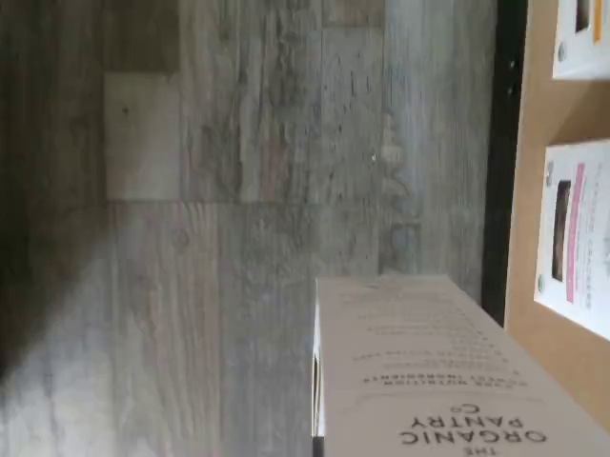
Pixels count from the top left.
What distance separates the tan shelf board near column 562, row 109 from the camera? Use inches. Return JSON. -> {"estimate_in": 17.2}
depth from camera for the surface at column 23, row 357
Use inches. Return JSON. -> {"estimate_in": 20.3}
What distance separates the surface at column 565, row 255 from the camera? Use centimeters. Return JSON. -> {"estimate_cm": 39.6}
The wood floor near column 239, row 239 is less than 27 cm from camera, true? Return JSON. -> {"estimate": false}
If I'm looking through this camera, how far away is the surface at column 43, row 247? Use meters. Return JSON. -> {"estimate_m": 0.503}
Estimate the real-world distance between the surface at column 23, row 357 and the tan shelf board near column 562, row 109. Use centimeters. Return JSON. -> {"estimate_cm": 49.7}
